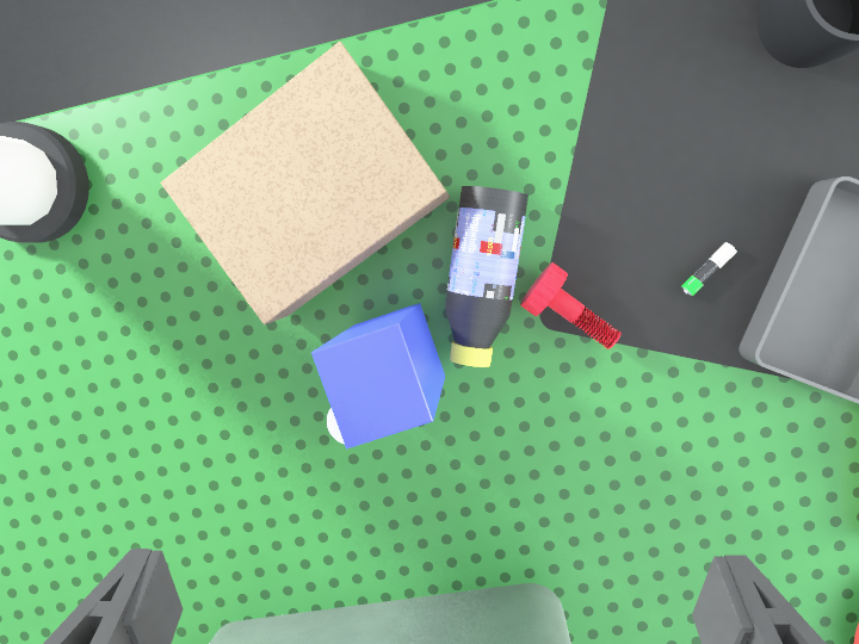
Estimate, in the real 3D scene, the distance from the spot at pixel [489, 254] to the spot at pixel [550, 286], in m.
about 0.049 m

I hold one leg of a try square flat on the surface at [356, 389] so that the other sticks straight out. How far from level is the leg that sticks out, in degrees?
about 90 degrees

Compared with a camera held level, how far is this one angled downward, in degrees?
about 82 degrees

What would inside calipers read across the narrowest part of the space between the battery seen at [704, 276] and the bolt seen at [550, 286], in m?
about 0.057 m

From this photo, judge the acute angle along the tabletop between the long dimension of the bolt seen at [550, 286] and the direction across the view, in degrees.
about 36 degrees

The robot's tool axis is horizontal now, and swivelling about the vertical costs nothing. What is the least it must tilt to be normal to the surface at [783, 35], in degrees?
about 2 degrees

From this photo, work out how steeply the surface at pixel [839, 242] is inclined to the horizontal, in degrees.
about 0 degrees

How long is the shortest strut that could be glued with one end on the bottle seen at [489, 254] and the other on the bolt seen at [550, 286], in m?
about 0.006 m

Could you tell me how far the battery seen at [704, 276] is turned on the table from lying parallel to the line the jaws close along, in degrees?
about 47 degrees

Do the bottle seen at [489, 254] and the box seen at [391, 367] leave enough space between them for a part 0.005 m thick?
yes

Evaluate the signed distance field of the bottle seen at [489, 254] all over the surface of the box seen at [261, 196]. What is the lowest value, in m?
about 0.008 m

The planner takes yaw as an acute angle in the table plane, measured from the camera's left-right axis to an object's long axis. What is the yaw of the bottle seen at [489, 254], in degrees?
about 82 degrees

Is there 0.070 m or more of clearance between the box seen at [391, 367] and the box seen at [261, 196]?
no

